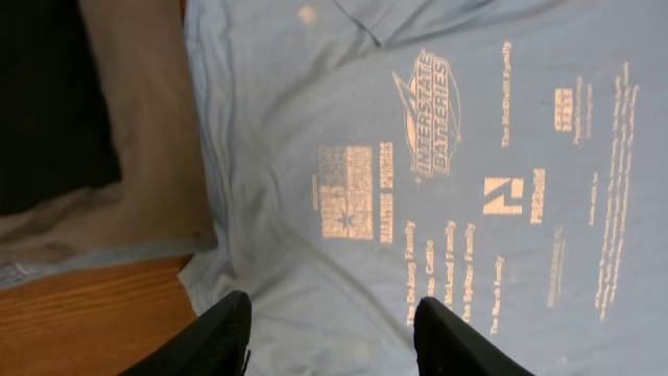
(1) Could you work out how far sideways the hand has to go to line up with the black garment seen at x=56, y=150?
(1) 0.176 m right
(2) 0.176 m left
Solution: (2)
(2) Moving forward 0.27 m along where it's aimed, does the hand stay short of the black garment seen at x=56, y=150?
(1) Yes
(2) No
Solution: (2)
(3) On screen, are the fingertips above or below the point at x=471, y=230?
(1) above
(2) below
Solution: (2)
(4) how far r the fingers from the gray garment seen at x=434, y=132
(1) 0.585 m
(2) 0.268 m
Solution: (2)
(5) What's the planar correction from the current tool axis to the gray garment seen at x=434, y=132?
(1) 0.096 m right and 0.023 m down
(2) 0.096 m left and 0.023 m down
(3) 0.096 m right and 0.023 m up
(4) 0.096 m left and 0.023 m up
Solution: (1)
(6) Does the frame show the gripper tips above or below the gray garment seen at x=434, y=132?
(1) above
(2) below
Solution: (2)
